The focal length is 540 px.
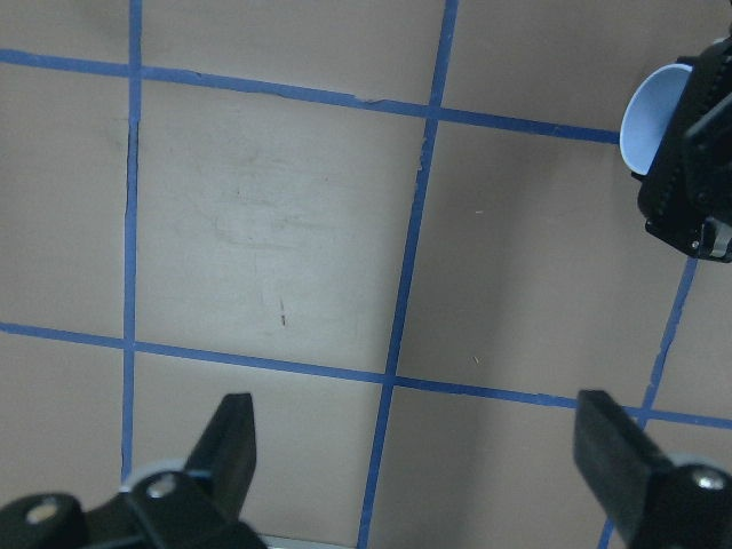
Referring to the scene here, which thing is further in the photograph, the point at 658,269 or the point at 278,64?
the point at 658,269

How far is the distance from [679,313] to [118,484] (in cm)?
55.0

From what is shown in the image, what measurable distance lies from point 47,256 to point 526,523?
0.511m

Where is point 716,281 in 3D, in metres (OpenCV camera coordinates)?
(0.292, 0.008, 0.457)

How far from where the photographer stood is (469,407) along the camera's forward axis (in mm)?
495

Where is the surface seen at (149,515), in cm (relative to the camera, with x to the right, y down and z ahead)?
(-3.9, 4.1, 9.1)

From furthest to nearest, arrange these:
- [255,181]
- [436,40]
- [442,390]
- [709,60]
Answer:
[442,390] > [255,181] > [436,40] > [709,60]

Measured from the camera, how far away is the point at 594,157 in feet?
1.414

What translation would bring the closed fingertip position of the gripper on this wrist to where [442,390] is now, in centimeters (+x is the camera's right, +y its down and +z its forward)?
(5.0, 6.9, 33.1)

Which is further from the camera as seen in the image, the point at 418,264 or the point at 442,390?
the point at 442,390

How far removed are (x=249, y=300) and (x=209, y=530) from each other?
39.9 centimetres

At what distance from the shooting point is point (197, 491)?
0.331ft

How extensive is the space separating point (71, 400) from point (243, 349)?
0.573 ft

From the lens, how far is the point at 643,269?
45.6cm

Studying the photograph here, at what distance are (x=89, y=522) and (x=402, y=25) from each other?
1.295 feet

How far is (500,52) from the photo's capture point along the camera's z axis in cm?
41.1

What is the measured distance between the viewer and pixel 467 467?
51.2 centimetres

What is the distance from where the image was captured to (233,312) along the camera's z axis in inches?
18.64

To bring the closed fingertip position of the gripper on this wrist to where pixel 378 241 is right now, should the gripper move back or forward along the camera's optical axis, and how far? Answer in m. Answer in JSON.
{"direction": "forward", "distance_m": 0.295}

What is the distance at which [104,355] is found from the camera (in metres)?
0.487

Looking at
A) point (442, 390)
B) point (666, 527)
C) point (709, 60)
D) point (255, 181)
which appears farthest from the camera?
point (442, 390)

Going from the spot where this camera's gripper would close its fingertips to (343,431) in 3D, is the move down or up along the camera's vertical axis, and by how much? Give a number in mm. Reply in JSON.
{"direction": "down", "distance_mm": 111}

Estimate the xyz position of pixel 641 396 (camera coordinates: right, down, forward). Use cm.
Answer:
(24.3, 11.3, 48.9)

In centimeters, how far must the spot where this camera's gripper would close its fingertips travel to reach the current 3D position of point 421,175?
30.4

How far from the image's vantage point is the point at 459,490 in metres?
0.520

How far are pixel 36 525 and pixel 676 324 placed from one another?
0.497 metres

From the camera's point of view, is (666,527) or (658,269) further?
(658,269)
